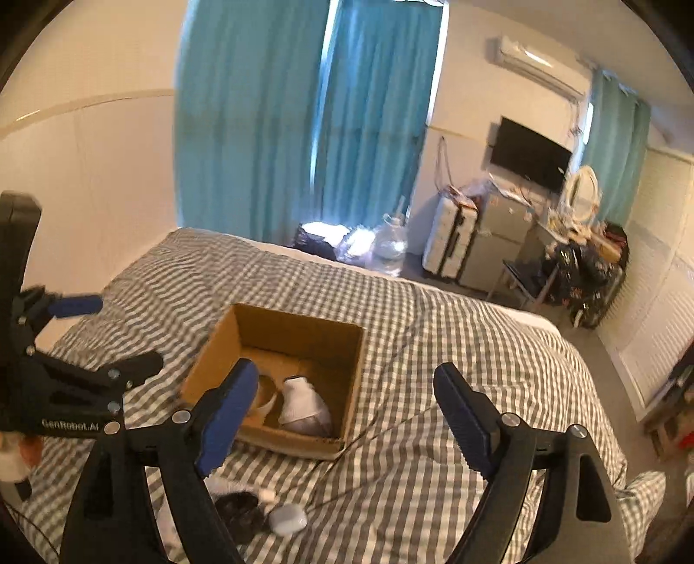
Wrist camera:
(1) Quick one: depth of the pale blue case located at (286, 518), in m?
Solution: 0.234 meters
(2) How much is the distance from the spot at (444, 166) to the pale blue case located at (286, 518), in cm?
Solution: 236.6 centimeters
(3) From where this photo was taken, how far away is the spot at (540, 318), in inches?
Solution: 30.1 inches
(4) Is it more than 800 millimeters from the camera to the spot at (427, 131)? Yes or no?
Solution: yes
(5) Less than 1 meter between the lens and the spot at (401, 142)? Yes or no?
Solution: no
